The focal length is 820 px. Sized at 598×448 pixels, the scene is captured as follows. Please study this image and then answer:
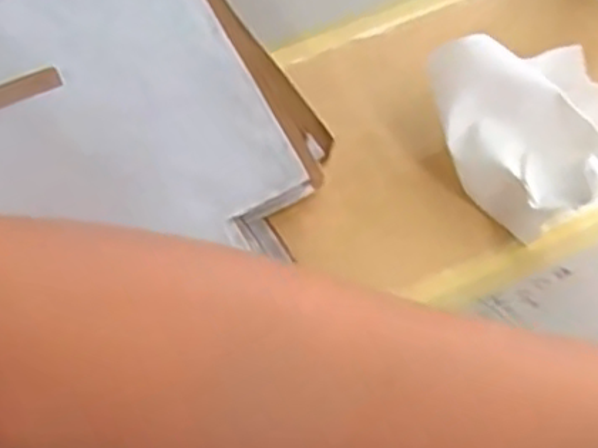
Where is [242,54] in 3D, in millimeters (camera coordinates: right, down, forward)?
(-29, -89, 451)

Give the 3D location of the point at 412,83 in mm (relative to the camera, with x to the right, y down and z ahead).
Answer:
(62, -76, 444)

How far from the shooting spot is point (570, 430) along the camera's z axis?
22.7 centimetres

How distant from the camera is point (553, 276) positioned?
1.270 ft

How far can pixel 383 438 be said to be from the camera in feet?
0.788

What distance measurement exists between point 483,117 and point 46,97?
22.0 centimetres

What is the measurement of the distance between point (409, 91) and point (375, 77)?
0.85 inches

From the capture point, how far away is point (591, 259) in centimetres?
38.8

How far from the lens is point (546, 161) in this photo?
39.1cm

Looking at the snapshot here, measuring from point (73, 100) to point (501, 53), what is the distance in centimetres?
21.6

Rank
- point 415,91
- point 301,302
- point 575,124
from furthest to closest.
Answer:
1. point 415,91
2. point 575,124
3. point 301,302

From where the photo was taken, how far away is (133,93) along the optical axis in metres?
0.437

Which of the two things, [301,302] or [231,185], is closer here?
[301,302]

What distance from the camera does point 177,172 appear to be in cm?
41.1

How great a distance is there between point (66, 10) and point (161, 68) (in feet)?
0.219

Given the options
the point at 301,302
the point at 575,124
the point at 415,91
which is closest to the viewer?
the point at 301,302

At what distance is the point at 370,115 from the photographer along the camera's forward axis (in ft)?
1.439

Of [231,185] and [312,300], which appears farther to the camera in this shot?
[231,185]

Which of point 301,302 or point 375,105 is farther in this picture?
point 375,105

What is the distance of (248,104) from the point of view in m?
0.424

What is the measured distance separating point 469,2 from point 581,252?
0.544 ft

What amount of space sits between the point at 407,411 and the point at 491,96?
208 mm

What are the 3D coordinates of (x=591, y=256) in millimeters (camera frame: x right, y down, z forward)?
(144, 16, 389)
